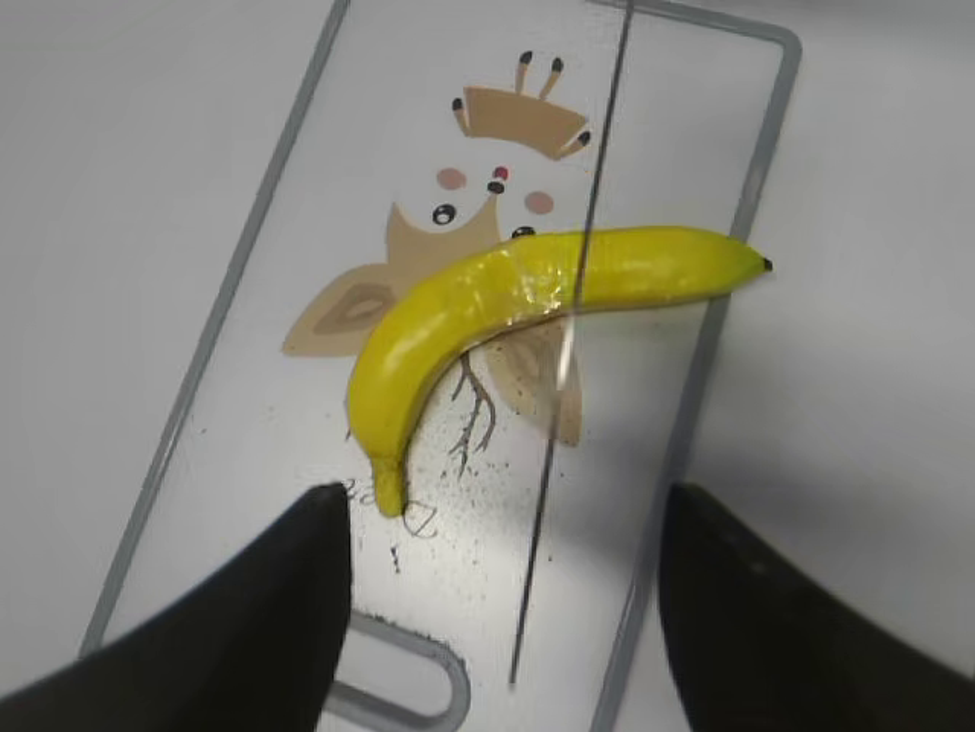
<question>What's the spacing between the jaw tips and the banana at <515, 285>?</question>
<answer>7.5 inches</answer>
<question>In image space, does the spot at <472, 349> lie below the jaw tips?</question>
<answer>no</answer>
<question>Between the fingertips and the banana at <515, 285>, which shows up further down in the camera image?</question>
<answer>the fingertips</answer>
